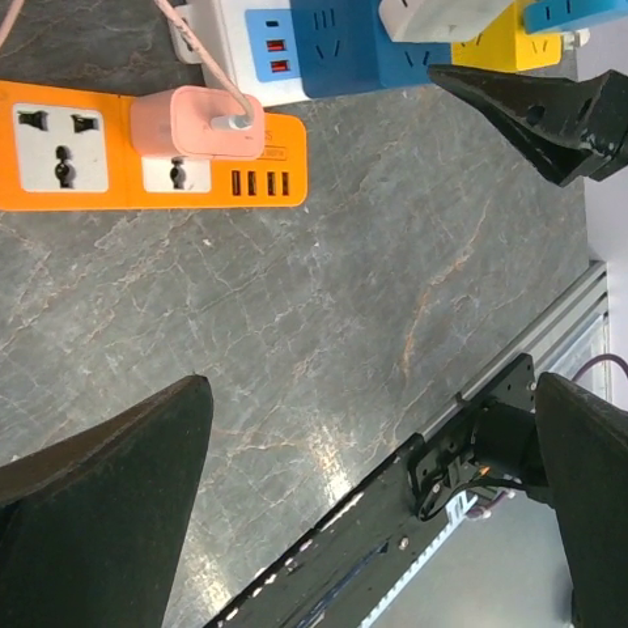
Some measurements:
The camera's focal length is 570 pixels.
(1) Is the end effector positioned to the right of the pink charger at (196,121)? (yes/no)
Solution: yes
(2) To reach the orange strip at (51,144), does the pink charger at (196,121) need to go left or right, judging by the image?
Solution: left
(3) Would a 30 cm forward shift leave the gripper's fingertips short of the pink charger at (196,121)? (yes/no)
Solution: no
